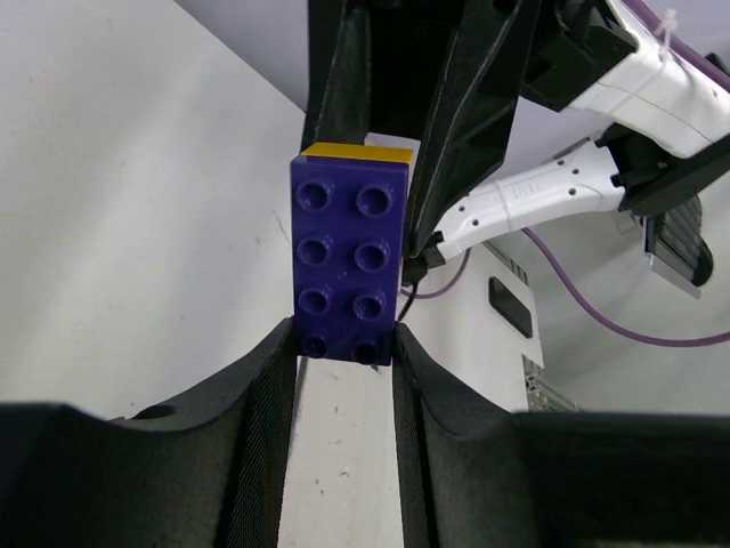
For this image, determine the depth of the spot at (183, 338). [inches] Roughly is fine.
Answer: 16in.
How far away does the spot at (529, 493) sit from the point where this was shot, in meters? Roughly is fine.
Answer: Roughly 0.03m from the viewpoint.
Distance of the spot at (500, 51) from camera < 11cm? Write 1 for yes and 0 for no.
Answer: 0
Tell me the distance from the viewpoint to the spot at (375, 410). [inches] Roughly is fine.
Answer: Maybe 22in.
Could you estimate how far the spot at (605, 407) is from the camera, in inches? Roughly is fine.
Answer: Its depth is about 61in.
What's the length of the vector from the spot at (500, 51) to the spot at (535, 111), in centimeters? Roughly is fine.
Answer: Roughly 59cm.
